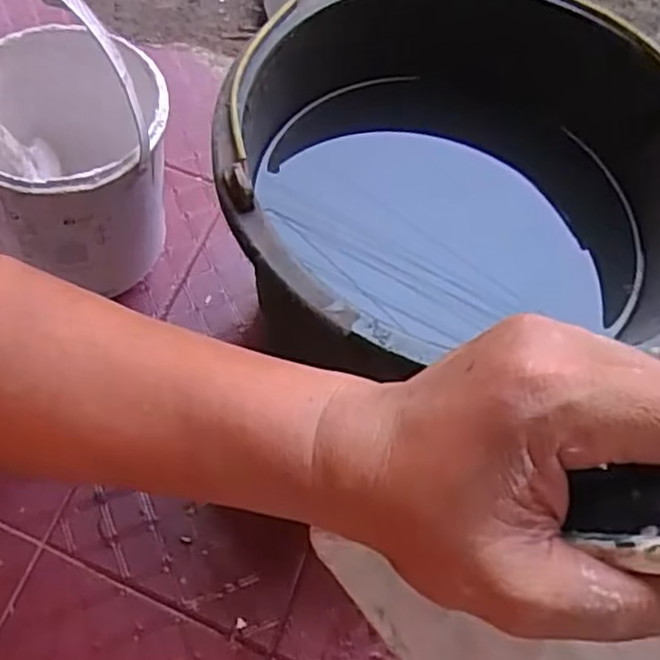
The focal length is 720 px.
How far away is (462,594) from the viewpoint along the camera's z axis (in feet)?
0.716

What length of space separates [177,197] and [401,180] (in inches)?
8.78

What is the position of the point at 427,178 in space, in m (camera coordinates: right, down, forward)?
(0.083, -0.139, 0.669)

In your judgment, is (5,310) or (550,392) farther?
(5,310)

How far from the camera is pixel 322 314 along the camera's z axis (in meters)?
0.402

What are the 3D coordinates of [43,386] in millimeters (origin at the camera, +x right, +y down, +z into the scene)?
(-112, 22, 270)

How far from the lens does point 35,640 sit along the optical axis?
53.5 cm

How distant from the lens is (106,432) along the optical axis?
26.3 cm

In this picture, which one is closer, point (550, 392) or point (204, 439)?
point (550, 392)

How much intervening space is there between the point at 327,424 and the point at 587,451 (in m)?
0.079

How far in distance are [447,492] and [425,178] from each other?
49.4 centimetres

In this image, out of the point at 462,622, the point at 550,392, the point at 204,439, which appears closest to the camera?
the point at 550,392

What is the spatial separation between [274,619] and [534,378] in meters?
0.439

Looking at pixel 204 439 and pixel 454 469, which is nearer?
pixel 454 469

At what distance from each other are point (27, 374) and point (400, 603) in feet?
0.602

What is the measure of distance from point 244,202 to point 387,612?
226 mm

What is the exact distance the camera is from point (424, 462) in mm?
218

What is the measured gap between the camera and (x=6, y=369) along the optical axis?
10.76 inches

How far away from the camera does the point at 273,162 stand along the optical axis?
56.8 centimetres

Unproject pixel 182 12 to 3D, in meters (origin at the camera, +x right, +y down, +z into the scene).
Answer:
(-0.189, -0.407, 0.876)

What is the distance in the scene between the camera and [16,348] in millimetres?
275

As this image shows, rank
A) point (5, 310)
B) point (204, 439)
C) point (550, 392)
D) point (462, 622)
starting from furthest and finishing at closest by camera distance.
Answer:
1. point (462, 622)
2. point (5, 310)
3. point (204, 439)
4. point (550, 392)

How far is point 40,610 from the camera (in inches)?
21.46
